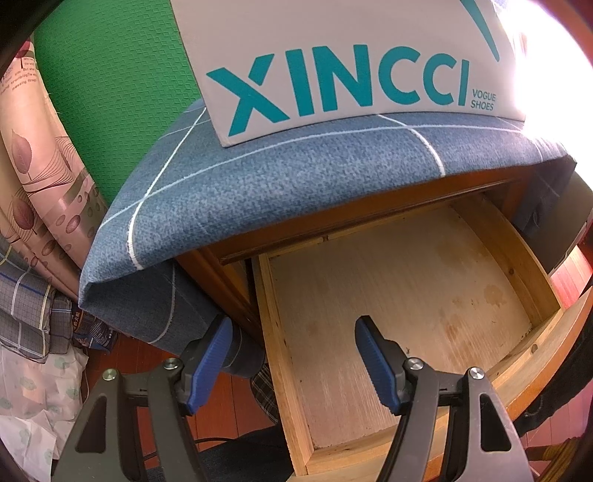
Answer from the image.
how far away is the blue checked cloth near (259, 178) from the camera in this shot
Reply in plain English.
The z-distance from the camera to the blue checked cloth near (259, 178) is 0.073 m.

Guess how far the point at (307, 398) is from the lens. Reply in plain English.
From the viewpoint of this photo, the point at (307, 398) is 0.215 m away.

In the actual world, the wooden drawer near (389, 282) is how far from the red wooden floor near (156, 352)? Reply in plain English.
The actual distance between the wooden drawer near (389, 282) and the red wooden floor near (156, 352) is close to 0.652 m.

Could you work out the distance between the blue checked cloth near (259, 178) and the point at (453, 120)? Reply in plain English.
A string stretched from the blue checked cloth near (259, 178) to the point at (453, 120) would measure 0.117 m.

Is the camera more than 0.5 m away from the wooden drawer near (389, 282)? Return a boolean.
False

